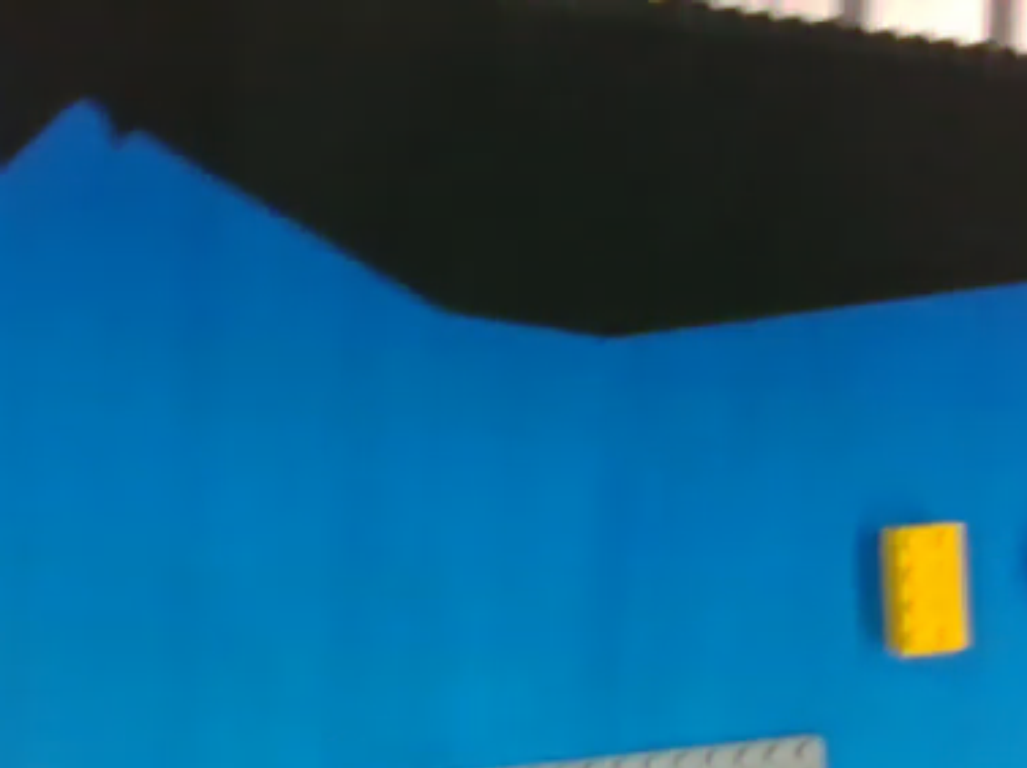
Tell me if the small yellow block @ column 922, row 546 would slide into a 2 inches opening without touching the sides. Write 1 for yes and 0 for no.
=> 1
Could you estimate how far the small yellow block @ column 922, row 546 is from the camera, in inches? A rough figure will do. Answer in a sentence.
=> From where the picture was taken, the small yellow block @ column 922, row 546 is about 12 inches away.
